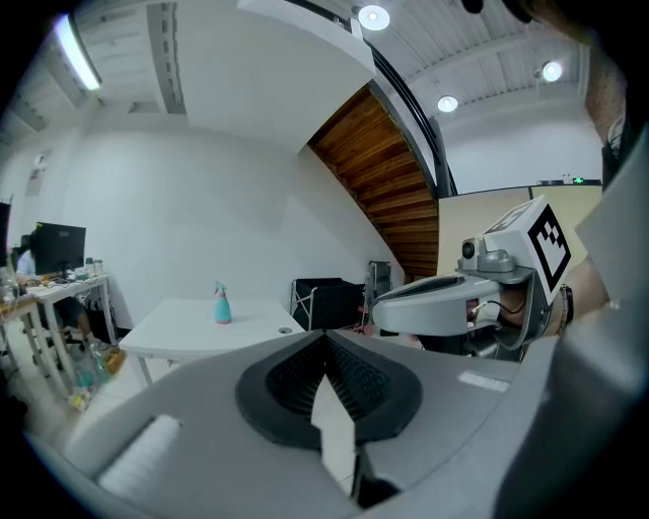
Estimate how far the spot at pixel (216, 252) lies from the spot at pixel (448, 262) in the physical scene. 231.1 cm
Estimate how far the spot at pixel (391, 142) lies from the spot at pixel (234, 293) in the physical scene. 237.3 cm
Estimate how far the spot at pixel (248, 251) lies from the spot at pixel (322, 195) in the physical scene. 126.7 cm
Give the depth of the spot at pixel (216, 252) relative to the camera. 140.0 cm
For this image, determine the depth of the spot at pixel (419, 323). 9.3 cm
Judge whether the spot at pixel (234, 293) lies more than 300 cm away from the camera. No
